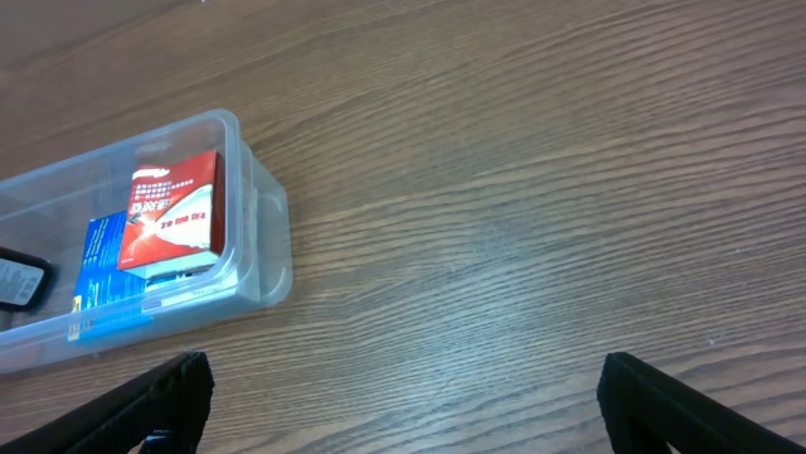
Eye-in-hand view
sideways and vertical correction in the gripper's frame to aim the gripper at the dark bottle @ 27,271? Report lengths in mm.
348 mm to the left, then 125 mm down
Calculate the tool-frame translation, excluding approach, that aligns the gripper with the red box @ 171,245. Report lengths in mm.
161 mm to the left, then 60 mm down
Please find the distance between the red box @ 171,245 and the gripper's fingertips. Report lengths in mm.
250 mm
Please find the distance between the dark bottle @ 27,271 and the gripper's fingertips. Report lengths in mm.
447 mm
